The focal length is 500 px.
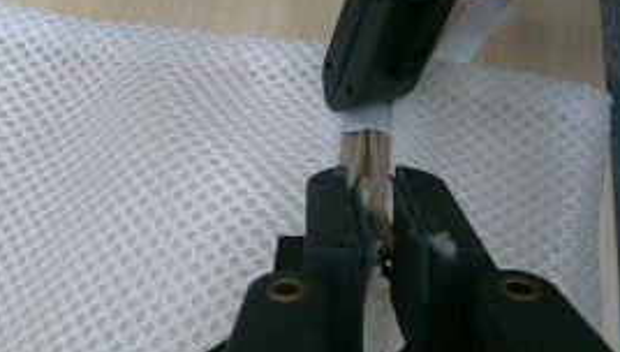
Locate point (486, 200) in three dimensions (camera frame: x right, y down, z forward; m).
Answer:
(0.048, 0.007, 0.135)

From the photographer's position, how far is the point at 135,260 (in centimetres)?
13.6

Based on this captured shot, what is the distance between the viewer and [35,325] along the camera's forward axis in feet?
0.43

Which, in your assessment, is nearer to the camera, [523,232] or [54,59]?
[523,232]

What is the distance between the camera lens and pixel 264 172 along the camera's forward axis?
0.14 metres

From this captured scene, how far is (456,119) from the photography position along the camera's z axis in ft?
0.48

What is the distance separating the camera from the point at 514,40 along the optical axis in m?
0.16

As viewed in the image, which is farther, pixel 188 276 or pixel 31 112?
pixel 31 112

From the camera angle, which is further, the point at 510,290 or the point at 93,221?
the point at 93,221

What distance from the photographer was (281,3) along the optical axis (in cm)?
17.8

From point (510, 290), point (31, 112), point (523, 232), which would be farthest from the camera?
point (31, 112)

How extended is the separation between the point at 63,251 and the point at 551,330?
124mm

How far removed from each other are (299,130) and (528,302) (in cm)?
9.5

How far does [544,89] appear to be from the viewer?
0.14 m

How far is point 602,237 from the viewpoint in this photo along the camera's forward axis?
0.14 metres

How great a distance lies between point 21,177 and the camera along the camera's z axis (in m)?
0.15

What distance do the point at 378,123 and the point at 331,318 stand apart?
8.3cm

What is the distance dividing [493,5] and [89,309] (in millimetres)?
145

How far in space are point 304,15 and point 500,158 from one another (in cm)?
8.4

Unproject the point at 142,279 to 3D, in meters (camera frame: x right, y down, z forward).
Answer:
(-0.044, 0.027, 0.134)

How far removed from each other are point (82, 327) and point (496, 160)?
0.390 feet

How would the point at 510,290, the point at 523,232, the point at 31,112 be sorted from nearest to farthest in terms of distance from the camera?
the point at 510,290
the point at 523,232
the point at 31,112

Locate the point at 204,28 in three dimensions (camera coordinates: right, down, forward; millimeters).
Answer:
(-36, -50, 173)
